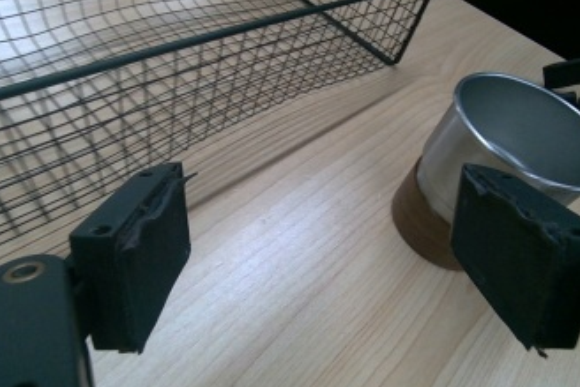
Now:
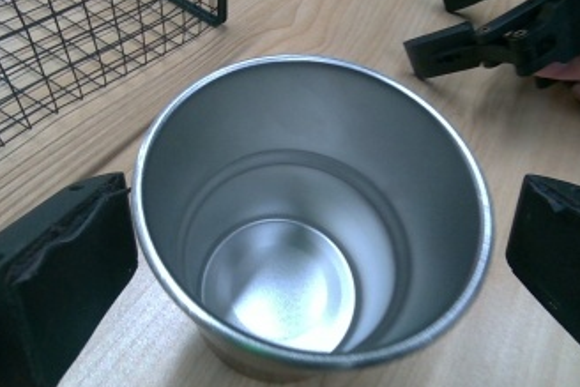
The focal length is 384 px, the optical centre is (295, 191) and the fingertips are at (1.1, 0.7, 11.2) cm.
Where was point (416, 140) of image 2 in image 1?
[564, 128]
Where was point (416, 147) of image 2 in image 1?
[561, 132]
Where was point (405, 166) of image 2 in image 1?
[551, 144]
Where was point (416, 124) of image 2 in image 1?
[565, 118]
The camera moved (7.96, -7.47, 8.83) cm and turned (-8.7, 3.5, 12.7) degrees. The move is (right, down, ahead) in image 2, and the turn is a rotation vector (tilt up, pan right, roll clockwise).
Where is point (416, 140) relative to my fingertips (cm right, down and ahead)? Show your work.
Match in image 1: (564, 128)
Lens distortion: small
Without the rotation = (564, 128) rotated by (8.7, -3.5, -12.7) degrees = (516, 14)
Disparity in y = 14 - 140 = -126 px
Pixels from centre = 14 - 191 = -177 px
Depth = (focal length * move down - pixels from centre * move ahead) / disparity = (384 * (-7.47) - (-177) * 8.83) / (-126) = (-2868.48 - (-1562.91)) / (-126) = -1305.57 / (-126) = 10.4 cm
Right of the camera = (x - centre x) * depth / focal length = (416 - 295) * 10.4 / 384 = 3.3 cm
Down from the camera = (y - centre y) * depth / focal length = (140 - 191) * 10.4 / 384 = -1.4 cm
Offset = (right, down, depth) - fingertips = (3.3, -1.4, 10.4) - (1.1, 0.7, 11.2) = (2.2, -2.1, -0.8) cm
Between the fingers? no
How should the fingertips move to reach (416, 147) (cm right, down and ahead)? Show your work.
Match in image 1: (561, 132)
Lens distortion: small
Without the rotation = (561, 132) rotated by (8.7, -3.5, -12.7) degrees = (513, 18)
Disparity in y = 18 - 147 = -129 px
Pixels from centre = 18 - 191 = -173 px
Depth = (focal length * move down - pixels from centre * move ahead) / disparity = (384 * (-7.47) - (-173) * 8.83) / (-129) = (-2868.48 - (-1527.59)) / (-129) = -1340.89 / (-129) = 10.4 cm
Right of the camera = (x - centre x) * depth / focal length = (416 - 295) * 10.4 / 384 = 3.3 cm
Down from the camera = (y - centre y) * depth / focal length = (147 - 191) * 10.4 / 384 = -1.2 cm
Offset = (right, down, depth) - fingertips = (3.3, -1.2, 10.4) - (1.1, 0.7, 11.2) = (2.2, -1.9, -0.8) cm
Between the fingers? no
